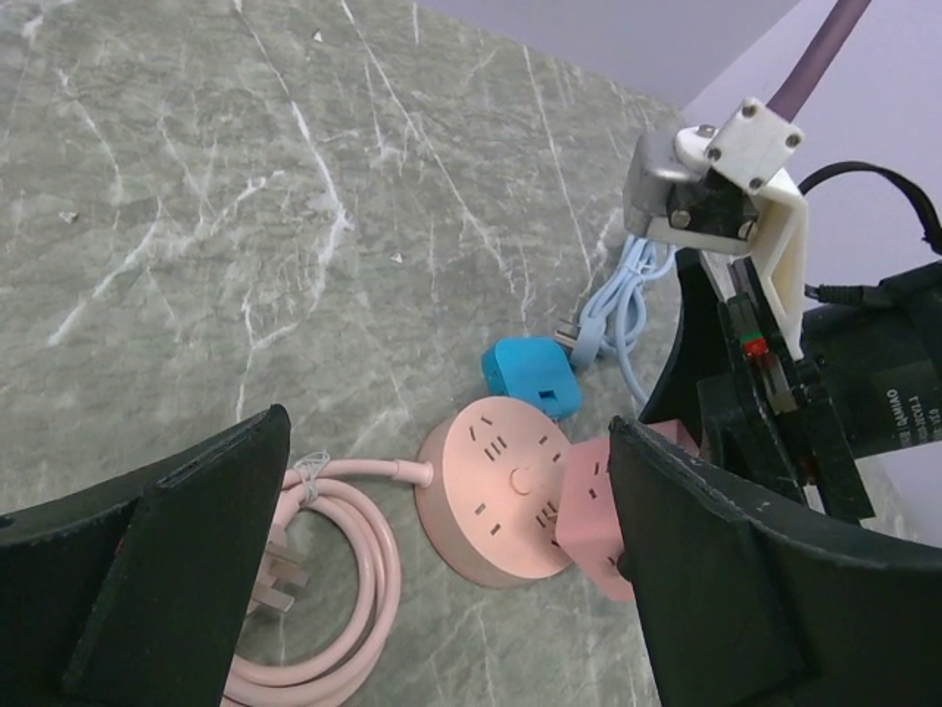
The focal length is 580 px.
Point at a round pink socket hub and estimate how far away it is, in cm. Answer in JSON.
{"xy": [489, 507], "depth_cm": 29.2}
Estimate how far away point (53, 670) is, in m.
0.069
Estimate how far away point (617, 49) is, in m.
0.706
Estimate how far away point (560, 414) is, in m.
0.379
